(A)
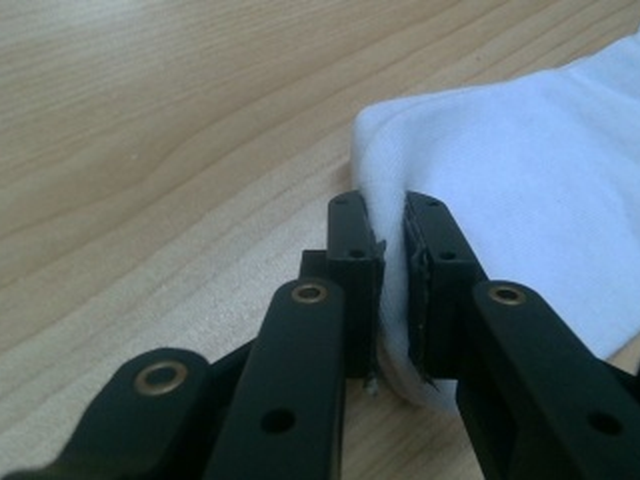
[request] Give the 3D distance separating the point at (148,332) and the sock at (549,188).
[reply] approximately 0.112 meters
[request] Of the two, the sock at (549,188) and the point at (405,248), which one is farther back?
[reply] the sock at (549,188)
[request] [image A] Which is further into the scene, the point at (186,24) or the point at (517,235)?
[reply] the point at (186,24)
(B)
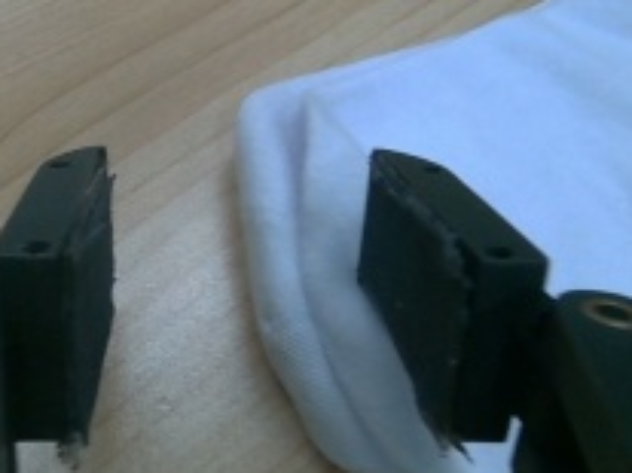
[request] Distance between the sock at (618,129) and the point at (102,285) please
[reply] approximately 0.135 meters
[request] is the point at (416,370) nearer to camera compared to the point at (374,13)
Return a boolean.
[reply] true
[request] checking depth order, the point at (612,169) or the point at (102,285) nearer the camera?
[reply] the point at (102,285)
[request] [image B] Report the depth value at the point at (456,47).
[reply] approximately 0.176 meters
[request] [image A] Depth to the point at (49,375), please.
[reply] approximately 0.099 meters
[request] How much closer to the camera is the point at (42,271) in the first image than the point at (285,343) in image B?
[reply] 0.021 meters
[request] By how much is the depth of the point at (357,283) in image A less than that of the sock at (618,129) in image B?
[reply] 0.095 meters
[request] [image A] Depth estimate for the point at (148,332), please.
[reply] approximately 0.104 meters
